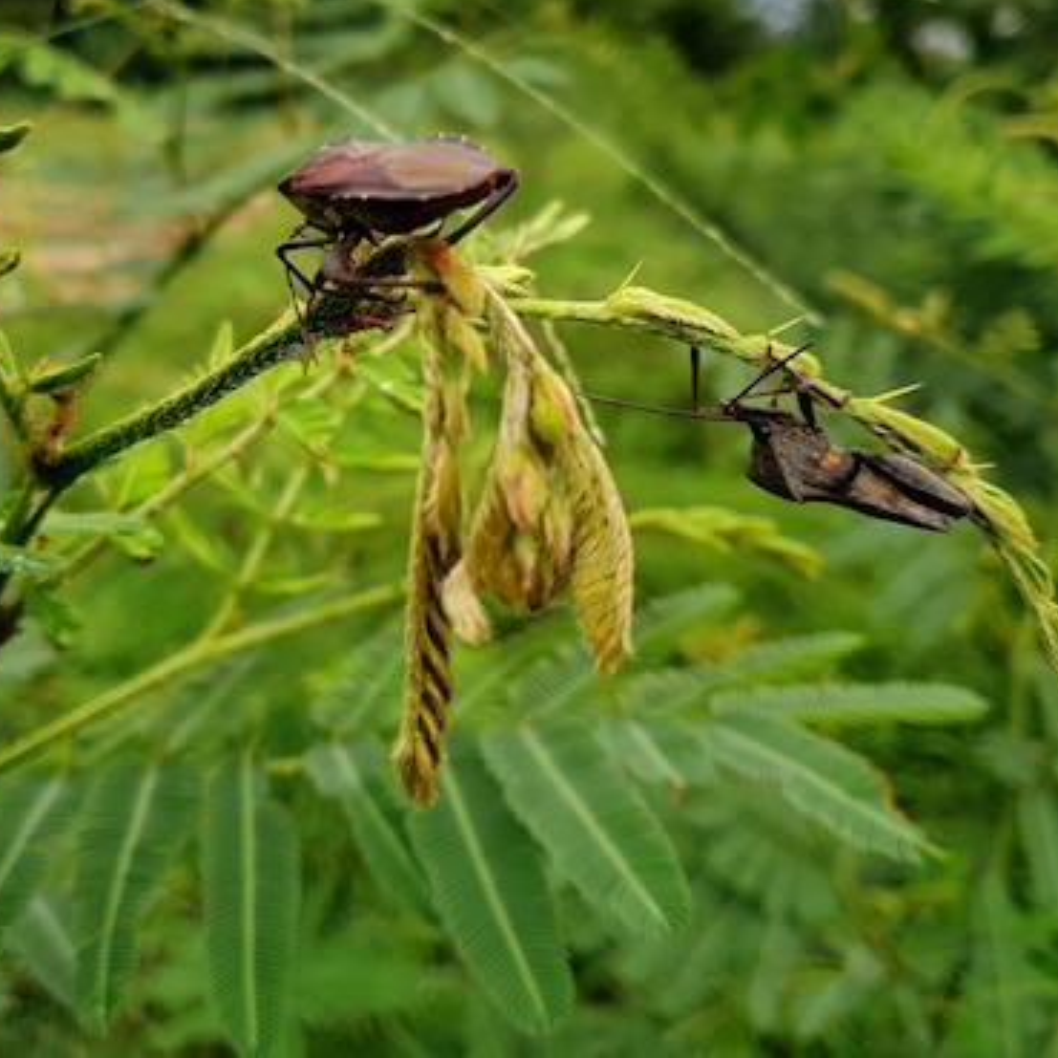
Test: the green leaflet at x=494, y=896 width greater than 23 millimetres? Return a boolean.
False
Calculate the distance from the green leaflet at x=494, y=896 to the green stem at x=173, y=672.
48 millimetres.
